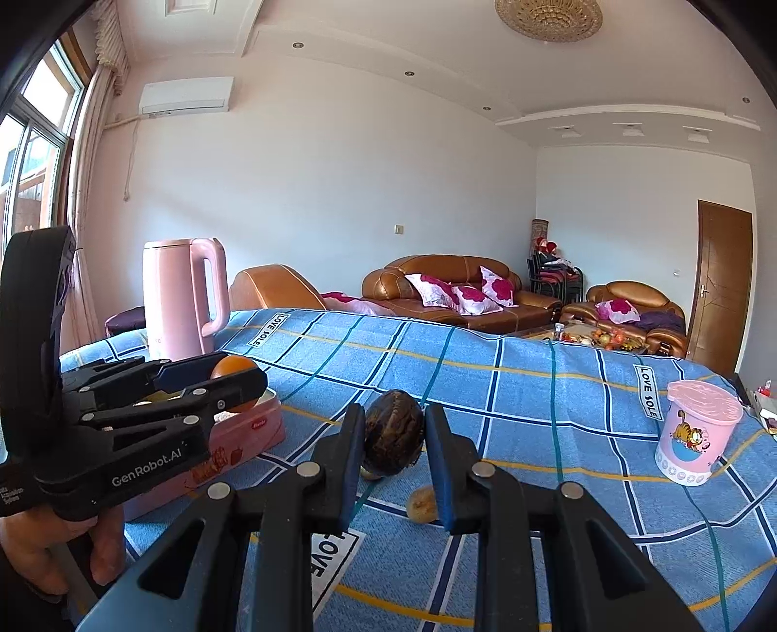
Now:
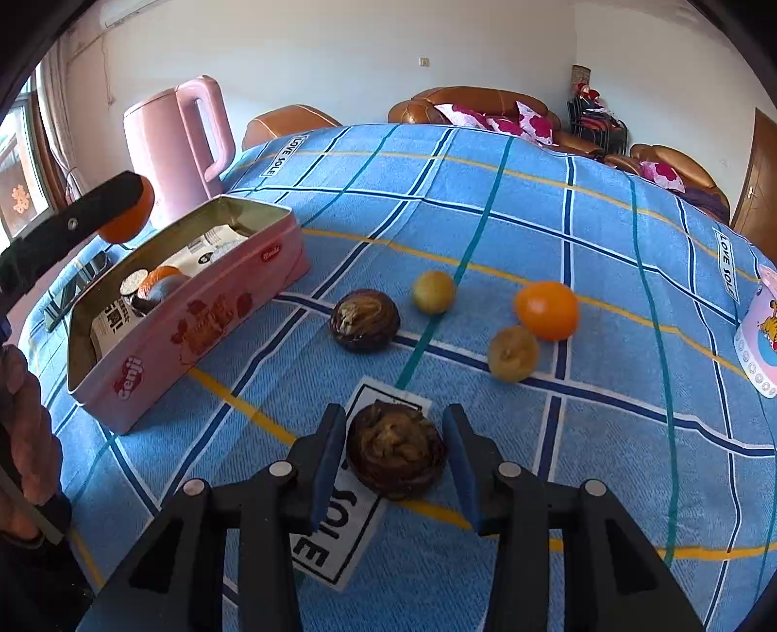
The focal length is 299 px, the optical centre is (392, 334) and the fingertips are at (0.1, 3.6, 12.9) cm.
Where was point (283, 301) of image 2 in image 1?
[265, 459]
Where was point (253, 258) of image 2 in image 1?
[246, 425]
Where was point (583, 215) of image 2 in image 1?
[506, 391]
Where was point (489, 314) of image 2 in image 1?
[415, 478]
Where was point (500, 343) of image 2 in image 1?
[414, 498]
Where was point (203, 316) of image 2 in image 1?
[206, 457]
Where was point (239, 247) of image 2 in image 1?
[237, 416]
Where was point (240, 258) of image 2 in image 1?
[237, 424]
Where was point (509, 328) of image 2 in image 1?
[423, 487]
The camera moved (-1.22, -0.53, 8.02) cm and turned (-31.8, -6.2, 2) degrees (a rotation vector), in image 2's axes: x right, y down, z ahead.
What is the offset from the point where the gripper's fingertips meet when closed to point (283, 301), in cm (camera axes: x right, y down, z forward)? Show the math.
In image 1: (265, 459)
Lens distortion: too large to triangulate
Estimated depth ≈ 19.3 cm
Right of the camera ≈ -7.4 cm
Down from the camera ≈ -2.3 cm
From the fingertips = (right, down, depth) − fingertips = (-7.4, -2.3, 19.3) − (0.1, 3.6, 12.9) = (-7.5, -5.9, 6.4) cm
Between the fingers? no
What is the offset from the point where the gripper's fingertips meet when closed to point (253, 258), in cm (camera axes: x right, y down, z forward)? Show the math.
In image 1: (246, 425)
Lens distortion: too large to triangulate
Estimated depth ≈ 17.2 cm
Right of the camera ≈ -8.9 cm
Down from the camera ≈ -4.9 cm
From the fingertips = (right, down, depth) − fingertips = (-8.9, -4.9, 17.2) − (0.1, 3.6, 12.9) = (-9.0, -8.5, 4.3) cm
Between the fingers? no
